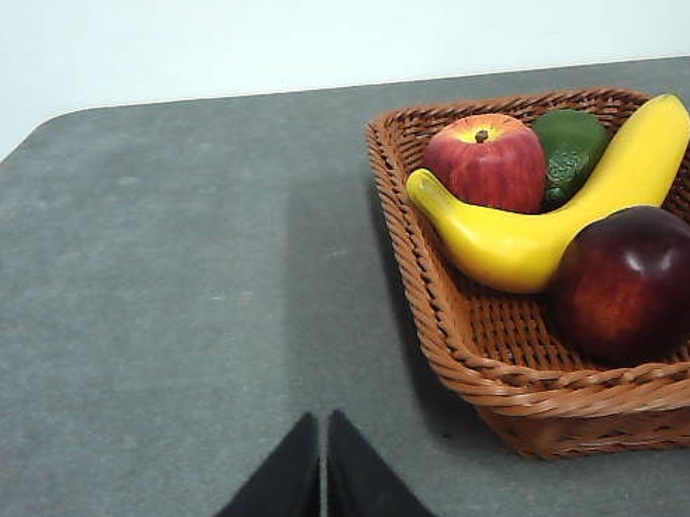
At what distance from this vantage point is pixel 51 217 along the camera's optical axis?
47.9 centimetres

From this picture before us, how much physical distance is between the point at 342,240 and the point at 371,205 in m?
0.055

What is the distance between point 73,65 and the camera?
680 millimetres

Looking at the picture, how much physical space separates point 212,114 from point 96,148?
0.415 feet

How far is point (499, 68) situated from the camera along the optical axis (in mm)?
728

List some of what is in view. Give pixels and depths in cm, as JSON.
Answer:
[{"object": "green fruit", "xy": [569, 151], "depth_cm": 38.7}, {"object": "red apple", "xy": [489, 163], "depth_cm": 34.0}, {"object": "wicker basket", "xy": [524, 405], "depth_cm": 20.8}, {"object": "yellow banana", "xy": [567, 208], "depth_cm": 33.0}, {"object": "plum", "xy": [630, 284], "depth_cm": 26.4}]

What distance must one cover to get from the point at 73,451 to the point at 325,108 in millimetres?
466

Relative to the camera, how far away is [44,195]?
514 millimetres

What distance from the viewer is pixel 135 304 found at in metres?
0.373

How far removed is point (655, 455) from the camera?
25.9 cm

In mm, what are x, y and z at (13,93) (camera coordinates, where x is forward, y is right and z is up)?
(688, -359, 179)

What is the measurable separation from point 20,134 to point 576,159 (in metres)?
0.603

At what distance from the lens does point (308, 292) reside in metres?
0.373

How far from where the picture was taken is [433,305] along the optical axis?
9.87 inches

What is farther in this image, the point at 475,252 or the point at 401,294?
the point at 401,294

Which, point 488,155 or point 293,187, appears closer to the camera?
point 488,155

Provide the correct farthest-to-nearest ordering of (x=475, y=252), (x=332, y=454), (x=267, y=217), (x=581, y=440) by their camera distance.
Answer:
(x=267, y=217)
(x=475, y=252)
(x=581, y=440)
(x=332, y=454)

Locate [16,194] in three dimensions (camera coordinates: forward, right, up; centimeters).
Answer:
(52.0, -27.0, 5.3)
